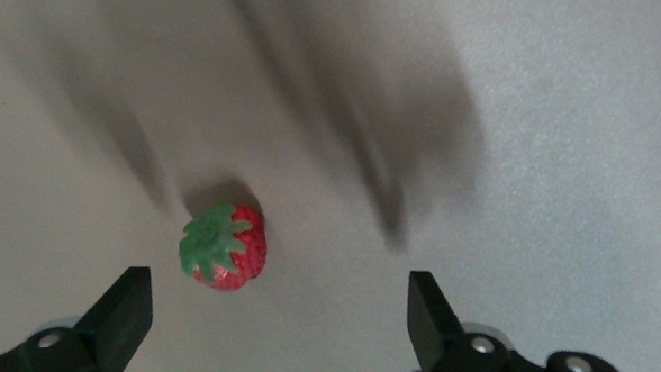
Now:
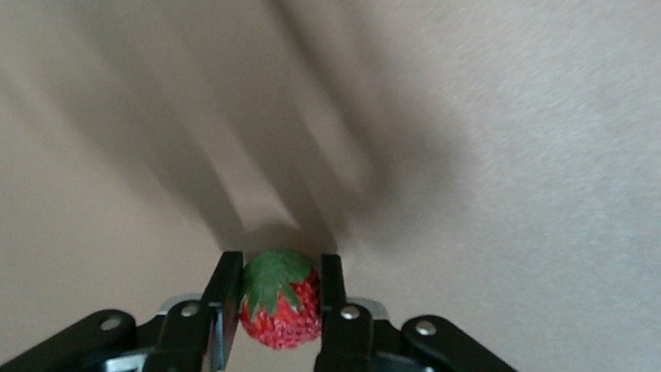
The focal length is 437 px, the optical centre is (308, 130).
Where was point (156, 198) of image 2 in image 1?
[116, 131]
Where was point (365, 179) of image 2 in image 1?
[318, 120]
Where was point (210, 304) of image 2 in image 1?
on the gripper
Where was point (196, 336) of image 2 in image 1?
on the gripper
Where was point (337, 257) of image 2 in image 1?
on the gripper
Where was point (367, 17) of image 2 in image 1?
out of view
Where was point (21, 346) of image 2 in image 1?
out of view
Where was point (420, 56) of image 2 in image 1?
[375, 3]
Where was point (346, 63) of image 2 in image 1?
[306, 5]
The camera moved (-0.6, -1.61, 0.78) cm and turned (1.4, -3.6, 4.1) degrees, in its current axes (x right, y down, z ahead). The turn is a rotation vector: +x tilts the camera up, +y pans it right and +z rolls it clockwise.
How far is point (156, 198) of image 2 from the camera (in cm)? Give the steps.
Match in image 1: (116, 131)
Lens distortion: small
With the camera's turn undone = (116, 131) rotated by (-1.4, 3.6, -4.1) degrees = (149, 154)
Parallax in y = 154 - 198 = -44 px
Pixels from centre = 154 - 130 = 24 px
Depth = (focal length * move down - pixels from centre * move ahead) / parallax = (437 * (-1.61) - 24 * 0.78) / (-44) = (-703.57 - 18.72) / (-44) = -722.29 / (-44) = 16.4 cm
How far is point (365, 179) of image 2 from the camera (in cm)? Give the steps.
Match in image 1: (318, 120)
Lens distortion: small
With the camera's turn undone = (318, 120) rotated by (-1.4, 3.6, -4.1) degrees = (345, 129)
Parallax in y = 129 - 179 = -50 px
Pixels from centre = 129 - 130 = -1 px
Depth = (focal length * move down - pixels from centre * move ahead) / parallax = (437 * (-1.61) - (-1) * 0.78) / (-50) = (-703.57 - (-0.78)) / (-50) = -702.79 / (-50) = 14.1 cm
